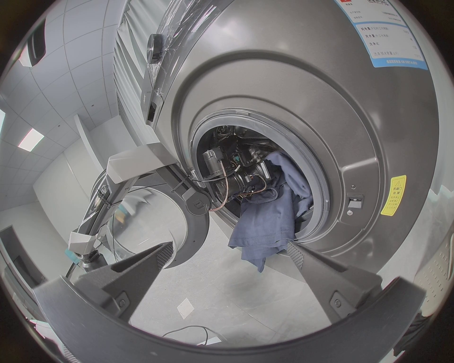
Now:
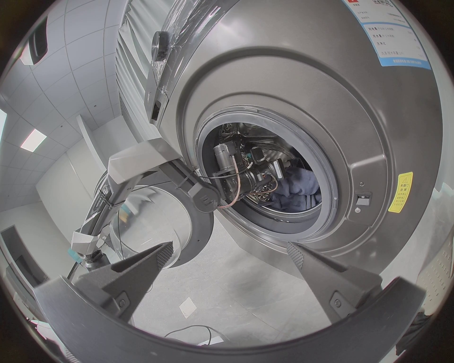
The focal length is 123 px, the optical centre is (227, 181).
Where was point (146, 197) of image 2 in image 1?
[142, 198]
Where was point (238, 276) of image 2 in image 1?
[234, 277]
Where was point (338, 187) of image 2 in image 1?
[329, 189]
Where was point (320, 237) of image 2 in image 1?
[313, 238]
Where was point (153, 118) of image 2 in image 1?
[149, 119]
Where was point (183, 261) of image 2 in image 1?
[179, 261]
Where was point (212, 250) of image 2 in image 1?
[208, 251]
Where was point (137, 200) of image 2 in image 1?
[133, 201]
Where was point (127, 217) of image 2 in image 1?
[124, 218]
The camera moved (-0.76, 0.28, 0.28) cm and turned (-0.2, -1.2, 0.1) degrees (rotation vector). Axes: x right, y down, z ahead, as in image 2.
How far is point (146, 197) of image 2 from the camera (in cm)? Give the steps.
Match in image 1: (142, 198)
Lens distortion: too large to triangulate
Depth: about 33.8 cm
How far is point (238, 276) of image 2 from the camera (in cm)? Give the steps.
Match in image 1: (234, 277)
Lens distortion: too large to triangulate
Depth: about 51.4 cm
